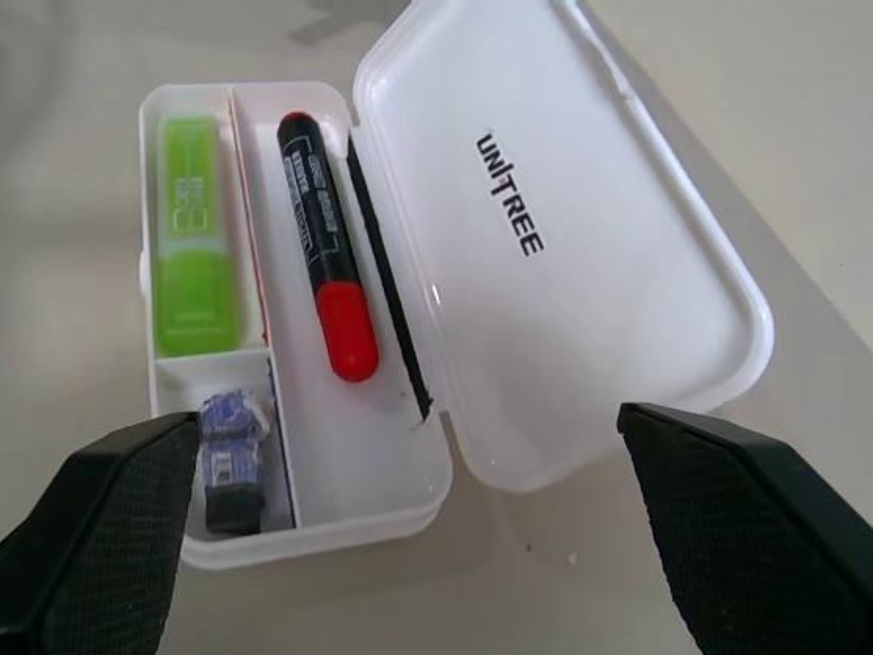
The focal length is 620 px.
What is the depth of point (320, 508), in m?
0.189
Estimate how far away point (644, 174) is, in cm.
16.2
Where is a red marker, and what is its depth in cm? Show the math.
Location: (326, 259)
Opposite edges: (305, 252), (350, 241)
Size in pixels = √((350 − 305)² + (252 − 241)²) = 46 px
Real size ≈ 1.7 cm
Distance from the camera = focal length × real size ÷ size in pixels = 620 × 1.7 ÷ 46 = 22.9 cm
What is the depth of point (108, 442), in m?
0.080
